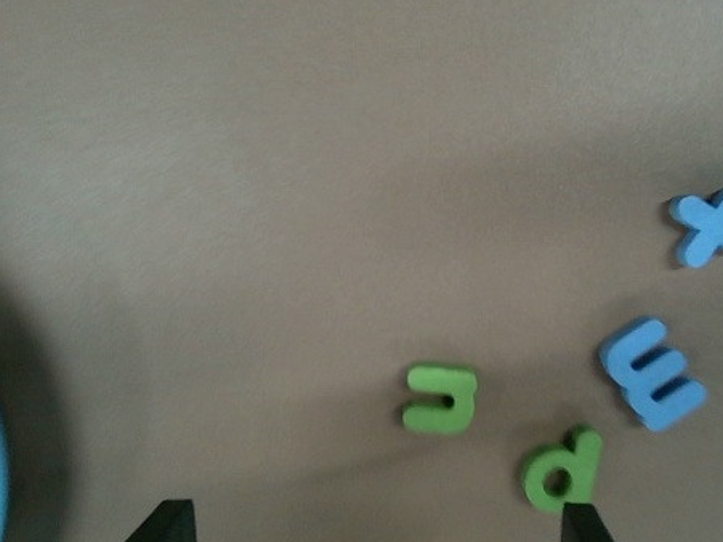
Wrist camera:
The spot at pixel (193,210) to the spot at pixel (5,193), how far? [metres] Return JSON. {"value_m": 0.063}
How far back from the lens is the spot at pixel (82,42)? [metres] Return JSON. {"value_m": 0.210}
Has the spot at pixel (193,210) got more than 0.3m of space between it and the camera? Return JSON. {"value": false}
What depth would a depth sensor at the camera report for the spot at pixel (545,162)? [metres] Return JSON. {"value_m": 0.204}
What distance is the spot at pixel (5,193) from the camera at? [metres] Return JSON. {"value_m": 0.219}
How far away from the viewer does the spot at pixel (441,428) sit? [metres] Return JSON. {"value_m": 0.212}
